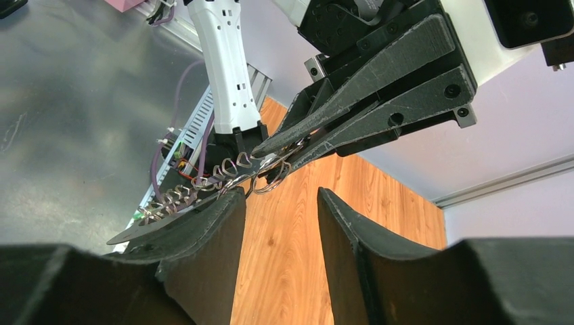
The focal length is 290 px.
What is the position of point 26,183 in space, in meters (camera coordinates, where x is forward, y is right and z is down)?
(0.400, -0.359, 0.031)

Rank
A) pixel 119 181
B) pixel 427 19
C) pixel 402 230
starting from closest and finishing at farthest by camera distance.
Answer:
pixel 427 19 < pixel 119 181 < pixel 402 230

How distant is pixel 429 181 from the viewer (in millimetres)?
938

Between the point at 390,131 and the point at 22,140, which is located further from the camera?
the point at 22,140

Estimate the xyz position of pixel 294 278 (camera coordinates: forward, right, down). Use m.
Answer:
(0.568, 0.020, 0.230)

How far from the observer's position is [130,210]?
0.456m

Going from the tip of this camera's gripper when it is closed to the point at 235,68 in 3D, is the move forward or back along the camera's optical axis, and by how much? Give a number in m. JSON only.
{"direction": "forward", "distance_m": 0.283}

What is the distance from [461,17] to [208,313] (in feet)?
0.603

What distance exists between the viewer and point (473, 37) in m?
0.157

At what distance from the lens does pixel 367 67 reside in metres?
0.160

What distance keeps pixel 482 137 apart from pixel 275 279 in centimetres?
64.6

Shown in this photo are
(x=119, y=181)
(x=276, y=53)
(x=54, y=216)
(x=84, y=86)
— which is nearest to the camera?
(x=54, y=216)

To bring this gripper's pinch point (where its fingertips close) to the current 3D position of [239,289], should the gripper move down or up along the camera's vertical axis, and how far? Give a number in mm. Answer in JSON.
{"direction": "down", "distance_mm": 205}

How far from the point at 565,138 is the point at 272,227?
0.746 meters

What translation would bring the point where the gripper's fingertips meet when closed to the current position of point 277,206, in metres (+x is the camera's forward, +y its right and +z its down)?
(0.468, -0.007, 0.078)

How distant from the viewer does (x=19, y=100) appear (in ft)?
1.435

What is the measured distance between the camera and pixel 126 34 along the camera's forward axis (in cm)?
58.6

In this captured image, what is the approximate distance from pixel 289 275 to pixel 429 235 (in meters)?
0.526

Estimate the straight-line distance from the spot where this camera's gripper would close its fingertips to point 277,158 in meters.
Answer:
0.024

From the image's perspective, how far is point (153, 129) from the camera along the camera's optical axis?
0.533 m

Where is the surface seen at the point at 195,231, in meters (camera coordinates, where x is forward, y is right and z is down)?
(0.090, -0.027, 0.022)

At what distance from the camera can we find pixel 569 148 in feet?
2.378

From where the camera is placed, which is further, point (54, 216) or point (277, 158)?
point (54, 216)

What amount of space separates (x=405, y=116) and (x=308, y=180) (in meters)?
0.537

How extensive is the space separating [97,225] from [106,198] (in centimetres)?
4.3

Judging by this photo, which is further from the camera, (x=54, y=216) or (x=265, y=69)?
(x=265, y=69)

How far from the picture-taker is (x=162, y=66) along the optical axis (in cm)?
60.1
